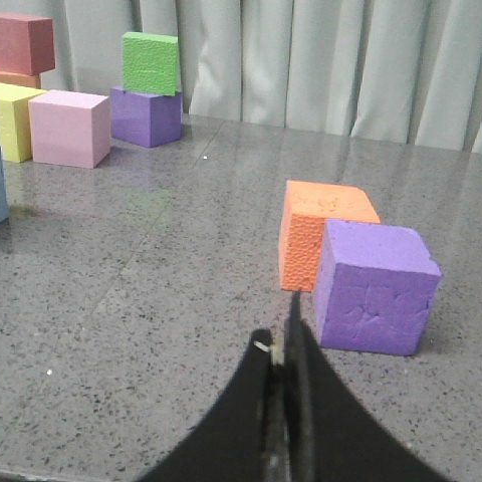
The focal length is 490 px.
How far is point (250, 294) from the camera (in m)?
0.336
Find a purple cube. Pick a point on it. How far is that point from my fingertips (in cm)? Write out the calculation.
Where the fingertips would meet: pixel (285, 365), depth ≈ 11.7 cm
Purple cube: pixel (378, 276), depth ≈ 27.1 cm
Ahead = object depth - fingertip depth = 27.1 - 11.7 = 15.4 cm
Right of the fingertips ≈ 5.5 cm
Down from the fingertips ≈ -0.6 cm
Total distance = √(ahead² + right² + down²) = √(15.4² + 5.5² + (-0.6)²) = 16.4 cm
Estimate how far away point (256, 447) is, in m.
0.069
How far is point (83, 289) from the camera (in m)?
0.317
